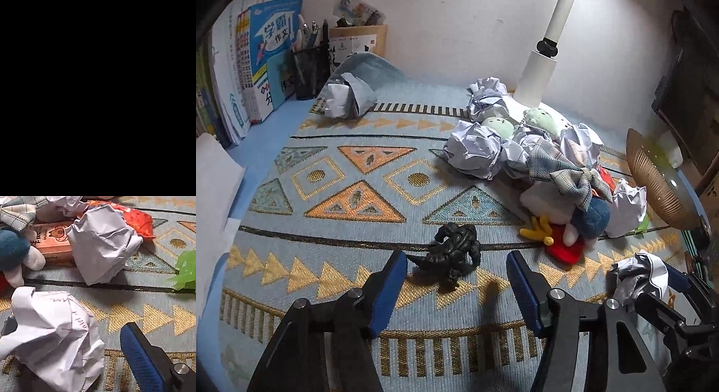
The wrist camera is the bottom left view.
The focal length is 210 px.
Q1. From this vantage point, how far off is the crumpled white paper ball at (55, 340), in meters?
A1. About 0.106 m.

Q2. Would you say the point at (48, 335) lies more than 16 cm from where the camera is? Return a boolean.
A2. False

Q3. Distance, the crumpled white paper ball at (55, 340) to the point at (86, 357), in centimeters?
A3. About 2.2 cm.

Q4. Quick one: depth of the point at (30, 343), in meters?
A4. About 0.103 m.

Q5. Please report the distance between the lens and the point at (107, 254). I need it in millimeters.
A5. About 152 mm.

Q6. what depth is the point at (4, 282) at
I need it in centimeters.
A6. About 17.5 cm.

